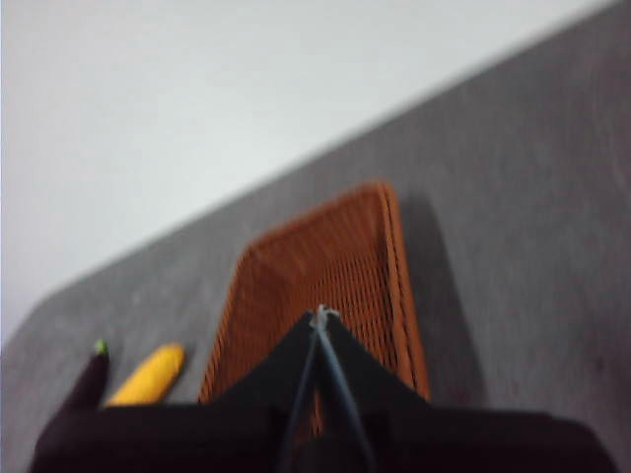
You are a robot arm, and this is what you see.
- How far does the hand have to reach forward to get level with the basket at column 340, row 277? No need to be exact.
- approx. 30 centimetres
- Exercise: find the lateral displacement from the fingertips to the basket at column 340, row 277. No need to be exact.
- right by 2 centimetres
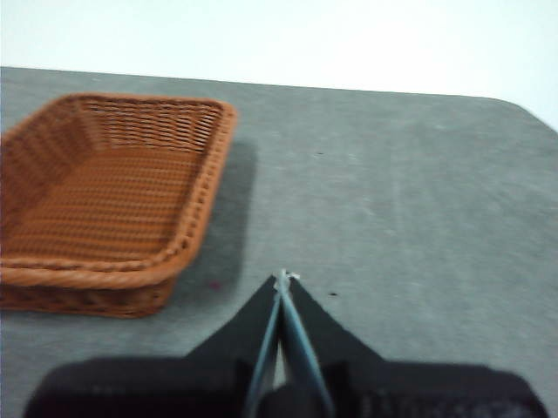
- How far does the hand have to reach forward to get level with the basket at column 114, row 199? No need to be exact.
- approx. 23 centimetres
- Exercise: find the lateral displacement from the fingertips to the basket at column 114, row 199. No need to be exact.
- left by 16 centimetres
